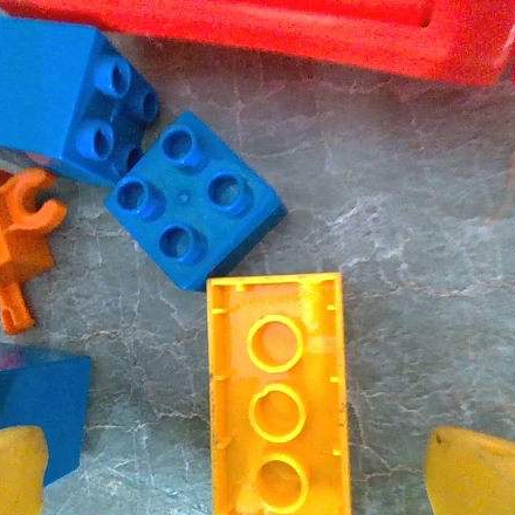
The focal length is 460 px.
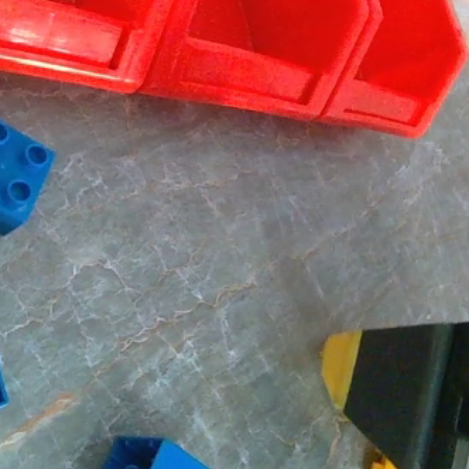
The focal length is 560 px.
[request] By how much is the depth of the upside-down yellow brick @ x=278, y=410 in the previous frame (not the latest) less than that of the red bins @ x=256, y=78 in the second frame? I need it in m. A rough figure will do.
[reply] 0.17 metres
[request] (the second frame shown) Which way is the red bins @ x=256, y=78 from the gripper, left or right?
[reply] right
